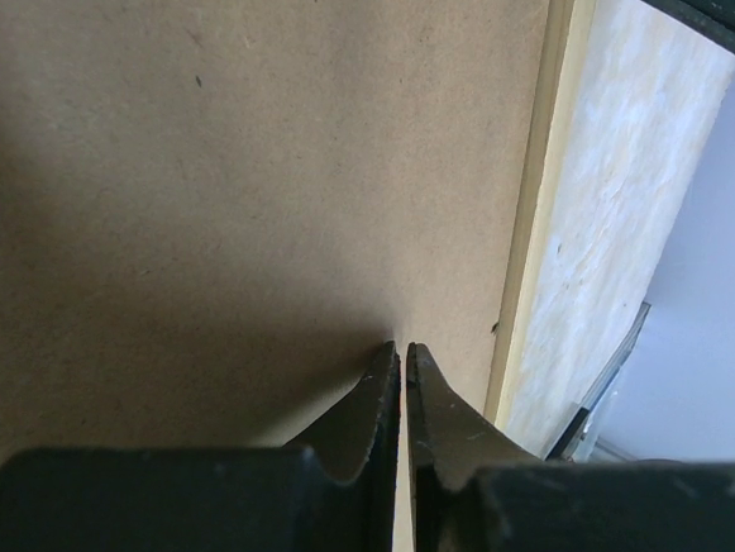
### So how far away from us is the spot at 167,144 in this picture? In centimetres, please.
8.1 cm.

### So how far away from us is the spot at 148,426 in this picture? In centimetres, please.
10.0 cm.

### So how far away from us is the spot at 413,141 in this picture? In centimetres, please.
12.7 cm.

### So how far away from us is the spot at 591,399 in this picture? In centimetres, please.
61.7 cm.

### So how far away from us is the spot at 119,213 in this picture? In centimetres, please.
8.0 cm.

